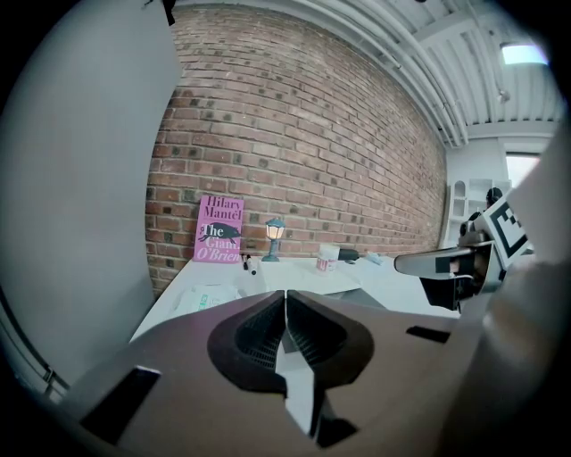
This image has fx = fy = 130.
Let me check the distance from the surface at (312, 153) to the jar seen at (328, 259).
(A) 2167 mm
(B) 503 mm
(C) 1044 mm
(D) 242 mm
B
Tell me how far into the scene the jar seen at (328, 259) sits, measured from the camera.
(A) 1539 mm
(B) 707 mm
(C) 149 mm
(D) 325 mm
D
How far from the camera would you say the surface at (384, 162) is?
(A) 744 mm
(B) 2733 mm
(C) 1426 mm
A
